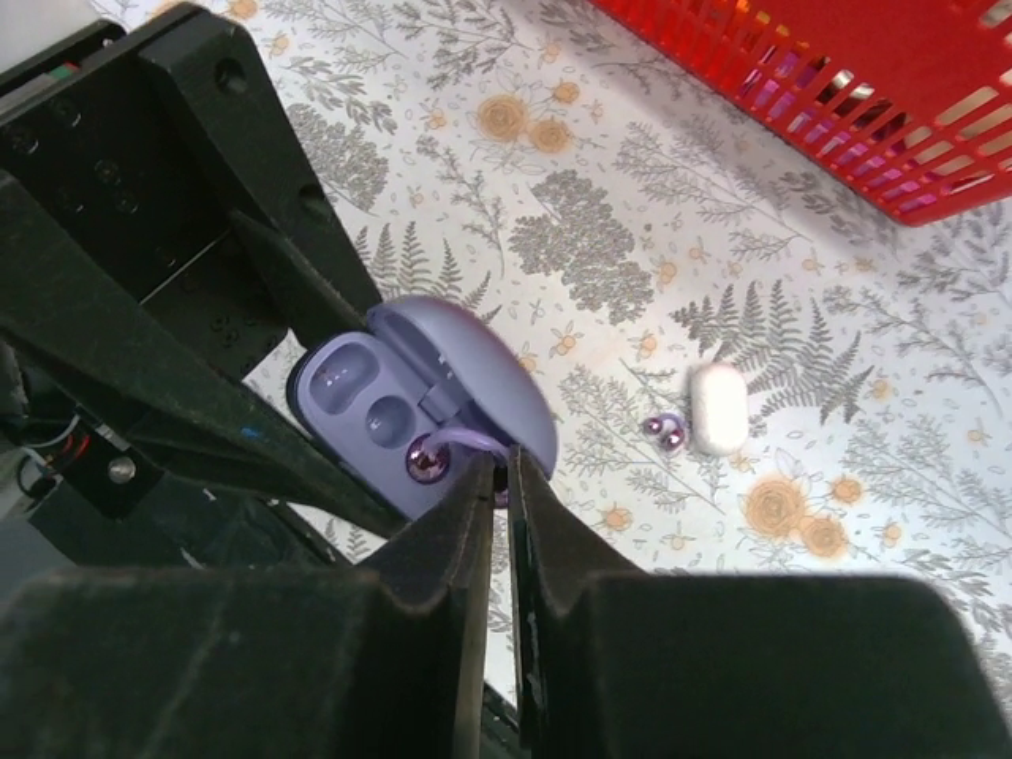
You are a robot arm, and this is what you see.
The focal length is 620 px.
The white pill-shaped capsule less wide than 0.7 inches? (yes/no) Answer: no
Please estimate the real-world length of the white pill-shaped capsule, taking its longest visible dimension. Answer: 2.6 inches or so.
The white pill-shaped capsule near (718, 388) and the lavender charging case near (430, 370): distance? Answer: Estimated: 13.4 inches.
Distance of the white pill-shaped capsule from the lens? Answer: Estimated at 17.5 inches.
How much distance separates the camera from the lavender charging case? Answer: Approximately 6.0 inches.
